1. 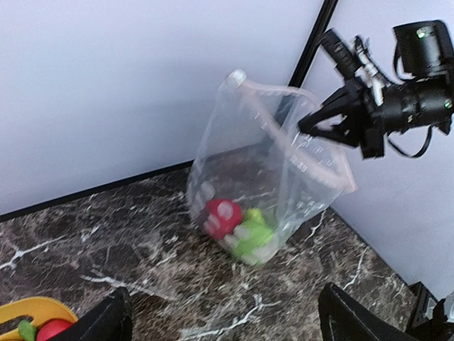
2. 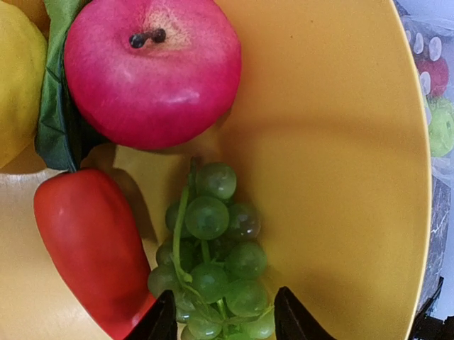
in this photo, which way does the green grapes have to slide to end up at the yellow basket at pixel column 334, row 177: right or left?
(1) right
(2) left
1
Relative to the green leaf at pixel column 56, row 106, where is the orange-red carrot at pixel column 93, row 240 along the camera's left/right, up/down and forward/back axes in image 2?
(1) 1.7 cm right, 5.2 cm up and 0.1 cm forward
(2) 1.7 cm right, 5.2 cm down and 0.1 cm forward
2
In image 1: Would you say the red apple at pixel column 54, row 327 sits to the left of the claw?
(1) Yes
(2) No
1
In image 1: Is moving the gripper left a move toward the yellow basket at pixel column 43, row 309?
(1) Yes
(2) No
1
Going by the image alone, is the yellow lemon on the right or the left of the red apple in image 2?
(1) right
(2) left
2
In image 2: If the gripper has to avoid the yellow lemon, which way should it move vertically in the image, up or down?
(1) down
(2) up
1
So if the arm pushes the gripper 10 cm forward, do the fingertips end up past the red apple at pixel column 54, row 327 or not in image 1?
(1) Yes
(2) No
1
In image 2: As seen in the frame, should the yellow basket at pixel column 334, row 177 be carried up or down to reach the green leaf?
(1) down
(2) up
2
